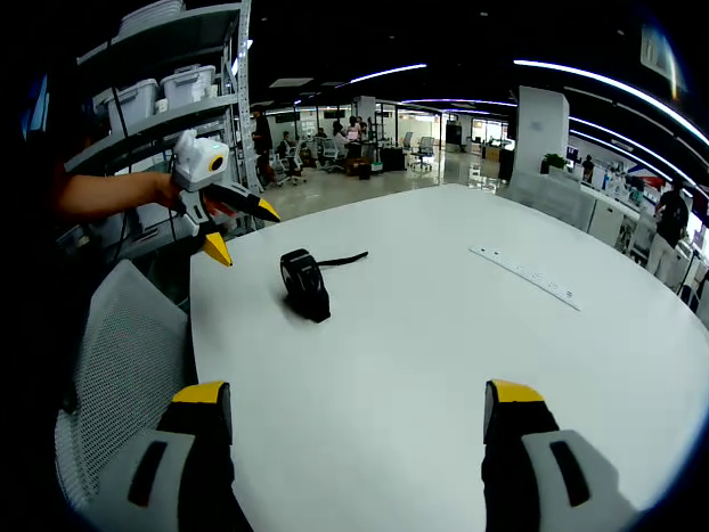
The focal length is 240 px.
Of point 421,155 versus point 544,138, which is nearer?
point 544,138

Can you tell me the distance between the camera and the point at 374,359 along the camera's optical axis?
0.283m

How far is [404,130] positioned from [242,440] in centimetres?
655.1

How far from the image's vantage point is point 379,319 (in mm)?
342

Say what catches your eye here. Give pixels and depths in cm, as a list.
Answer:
- tape measure [304, 281]: 32.8 cm

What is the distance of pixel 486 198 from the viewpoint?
0.879m

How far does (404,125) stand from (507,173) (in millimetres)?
2883

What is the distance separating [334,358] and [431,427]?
0.146 meters

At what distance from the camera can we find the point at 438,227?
2.026 feet

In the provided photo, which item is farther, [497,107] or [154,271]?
[497,107]

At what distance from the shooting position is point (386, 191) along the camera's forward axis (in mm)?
3570

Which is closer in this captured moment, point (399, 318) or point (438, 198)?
point (399, 318)

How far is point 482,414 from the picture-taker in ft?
0.655

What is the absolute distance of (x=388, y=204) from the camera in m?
0.791

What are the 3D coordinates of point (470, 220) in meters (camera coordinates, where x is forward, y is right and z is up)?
(0.660, 0.348, 0.139)

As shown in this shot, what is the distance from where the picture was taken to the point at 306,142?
5212 millimetres

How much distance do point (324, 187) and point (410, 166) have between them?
2381 millimetres

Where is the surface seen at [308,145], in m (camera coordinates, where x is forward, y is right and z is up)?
(5.257, -1.128, 2.934)
